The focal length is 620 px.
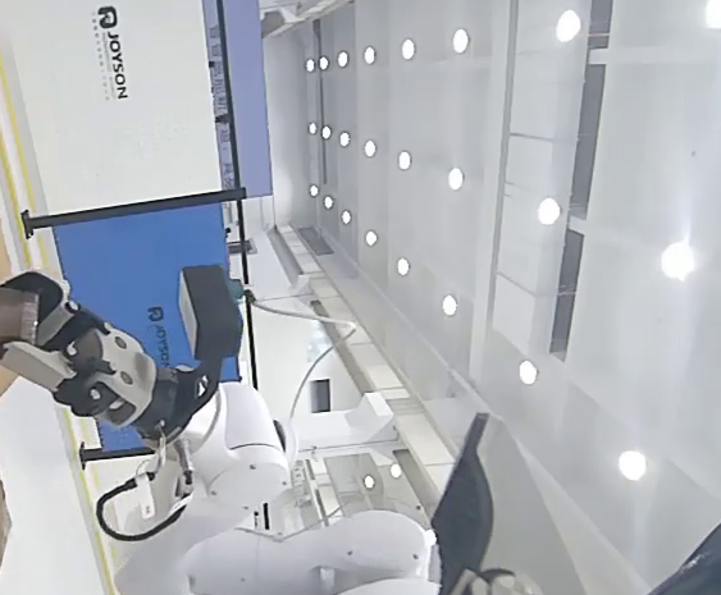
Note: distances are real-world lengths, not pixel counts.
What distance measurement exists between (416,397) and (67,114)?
6542 mm

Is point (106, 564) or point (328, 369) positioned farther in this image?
point (328, 369)

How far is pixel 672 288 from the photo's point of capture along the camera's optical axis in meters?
6.13

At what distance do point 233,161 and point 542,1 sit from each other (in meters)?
5.16

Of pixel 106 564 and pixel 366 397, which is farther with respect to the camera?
pixel 366 397

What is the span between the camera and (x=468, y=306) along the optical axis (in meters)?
8.40

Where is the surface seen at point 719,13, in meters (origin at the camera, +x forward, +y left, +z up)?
(5.593, -2.597, 2.076)

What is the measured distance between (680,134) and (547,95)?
1.56 metres

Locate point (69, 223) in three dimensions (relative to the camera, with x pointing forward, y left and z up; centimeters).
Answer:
(287.5, 140.1, 39.8)

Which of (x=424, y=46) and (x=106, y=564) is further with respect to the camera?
(x=424, y=46)

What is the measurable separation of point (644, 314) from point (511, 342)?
1.75 m

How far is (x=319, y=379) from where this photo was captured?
8293 mm

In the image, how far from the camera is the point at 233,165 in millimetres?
2998

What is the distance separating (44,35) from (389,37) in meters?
7.12

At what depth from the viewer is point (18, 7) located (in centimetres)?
251.3

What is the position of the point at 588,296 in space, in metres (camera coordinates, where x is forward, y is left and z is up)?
(6.865, -2.168, -0.022)

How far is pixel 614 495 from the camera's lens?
265.28 inches

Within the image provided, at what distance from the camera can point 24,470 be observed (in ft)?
8.14

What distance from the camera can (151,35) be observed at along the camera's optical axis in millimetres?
2683

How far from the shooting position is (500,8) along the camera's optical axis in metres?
7.46

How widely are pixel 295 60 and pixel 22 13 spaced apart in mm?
7004
